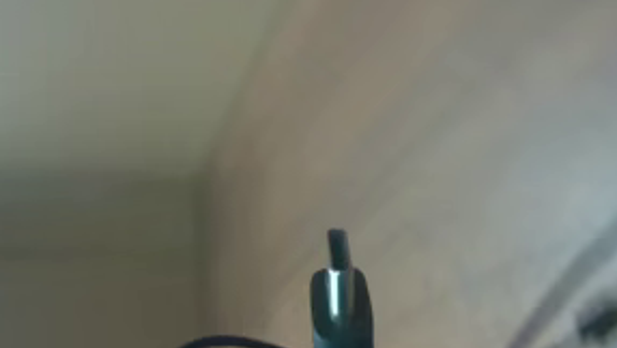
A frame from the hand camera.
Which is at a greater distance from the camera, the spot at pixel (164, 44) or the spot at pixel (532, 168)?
The spot at pixel (164, 44).
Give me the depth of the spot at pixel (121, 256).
98.9 centimetres.
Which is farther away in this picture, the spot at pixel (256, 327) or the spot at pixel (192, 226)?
The spot at pixel (192, 226).
